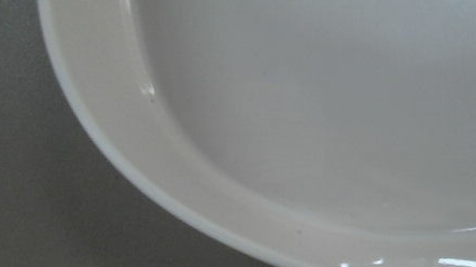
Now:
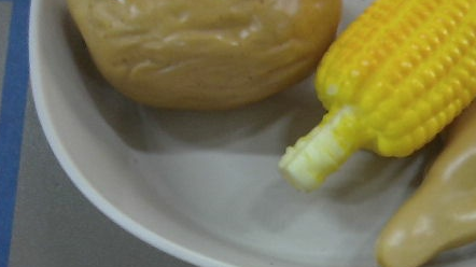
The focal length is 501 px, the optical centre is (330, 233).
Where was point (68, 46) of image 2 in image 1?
out of view
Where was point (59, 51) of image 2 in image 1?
out of view
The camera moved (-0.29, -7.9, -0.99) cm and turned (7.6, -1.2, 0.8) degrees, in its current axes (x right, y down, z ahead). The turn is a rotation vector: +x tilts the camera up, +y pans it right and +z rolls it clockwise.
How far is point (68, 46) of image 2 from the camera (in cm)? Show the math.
Match in image 1: out of view, so can't triangulate
Estimated depth ≈ 17.0 cm
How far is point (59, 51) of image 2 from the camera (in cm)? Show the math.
Match in image 1: out of view, so can't triangulate
Estimated depth ≈ 16.6 cm
